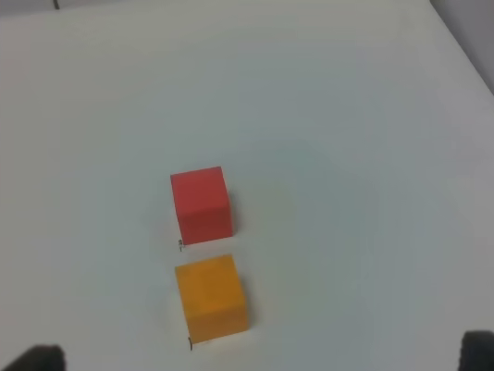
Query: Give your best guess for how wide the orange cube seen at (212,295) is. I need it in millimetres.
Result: 40 millimetres.
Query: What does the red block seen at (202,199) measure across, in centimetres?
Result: 4.0 centimetres.
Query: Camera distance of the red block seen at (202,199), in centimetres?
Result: 42.0 centimetres.
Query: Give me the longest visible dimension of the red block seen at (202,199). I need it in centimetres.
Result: 5.6 centimetres.
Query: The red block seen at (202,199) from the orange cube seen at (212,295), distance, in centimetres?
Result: 8.1 centimetres.
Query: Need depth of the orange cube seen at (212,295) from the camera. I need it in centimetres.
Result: 37.3 centimetres.
